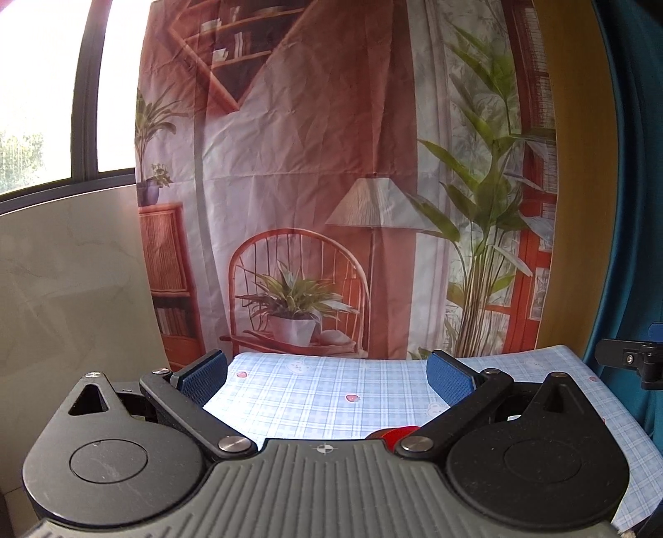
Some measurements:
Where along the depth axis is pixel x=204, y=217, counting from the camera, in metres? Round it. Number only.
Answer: 0.83
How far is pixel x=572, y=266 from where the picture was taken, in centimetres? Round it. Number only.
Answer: 65
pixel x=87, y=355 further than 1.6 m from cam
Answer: no
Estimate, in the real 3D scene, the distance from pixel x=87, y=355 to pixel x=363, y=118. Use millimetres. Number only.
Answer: 1208
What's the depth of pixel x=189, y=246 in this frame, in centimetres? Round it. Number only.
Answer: 87
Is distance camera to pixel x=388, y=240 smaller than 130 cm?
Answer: yes
